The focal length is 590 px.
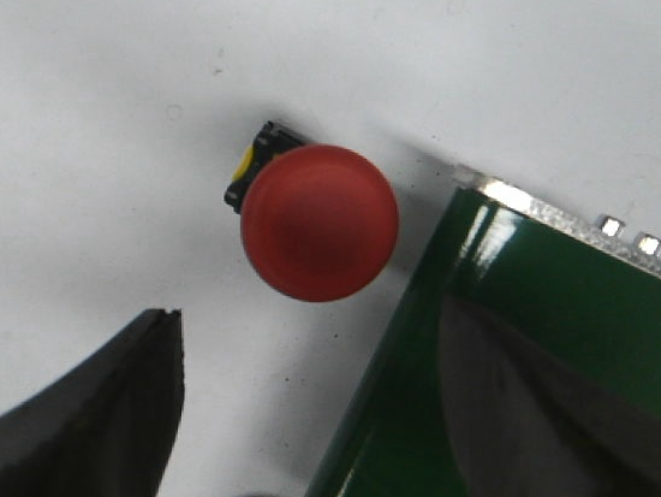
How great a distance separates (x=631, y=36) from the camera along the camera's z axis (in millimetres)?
219

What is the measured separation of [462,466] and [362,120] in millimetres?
128

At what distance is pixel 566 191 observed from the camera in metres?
0.23

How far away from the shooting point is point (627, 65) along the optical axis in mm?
222

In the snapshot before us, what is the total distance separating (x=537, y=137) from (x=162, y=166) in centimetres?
13.9

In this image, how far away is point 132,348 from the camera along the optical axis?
10.0cm

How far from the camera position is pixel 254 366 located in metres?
0.23

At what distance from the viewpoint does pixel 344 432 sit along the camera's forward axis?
0.569 feet

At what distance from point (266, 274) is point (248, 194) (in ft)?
0.07

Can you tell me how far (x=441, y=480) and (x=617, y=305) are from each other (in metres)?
0.07

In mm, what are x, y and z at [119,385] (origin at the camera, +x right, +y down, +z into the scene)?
(-31, 20, 89)

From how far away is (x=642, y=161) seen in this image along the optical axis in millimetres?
234

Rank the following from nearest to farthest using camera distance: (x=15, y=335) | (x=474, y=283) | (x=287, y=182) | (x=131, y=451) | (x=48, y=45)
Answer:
(x=131, y=451) < (x=287, y=182) < (x=474, y=283) < (x=48, y=45) < (x=15, y=335)

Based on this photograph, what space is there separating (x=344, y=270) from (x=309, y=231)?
0.01m

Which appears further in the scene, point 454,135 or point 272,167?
point 454,135

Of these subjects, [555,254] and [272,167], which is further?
[555,254]

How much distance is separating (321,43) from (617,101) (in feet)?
0.38

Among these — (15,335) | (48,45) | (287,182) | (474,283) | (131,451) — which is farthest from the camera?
(15,335)

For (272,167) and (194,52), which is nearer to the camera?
(272,167)

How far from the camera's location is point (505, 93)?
0.22 m

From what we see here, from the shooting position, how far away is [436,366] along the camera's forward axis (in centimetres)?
16.3

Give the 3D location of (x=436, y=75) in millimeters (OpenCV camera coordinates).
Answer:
(38, -63, 211)

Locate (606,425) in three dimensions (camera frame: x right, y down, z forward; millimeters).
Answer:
(35, 22, 79)
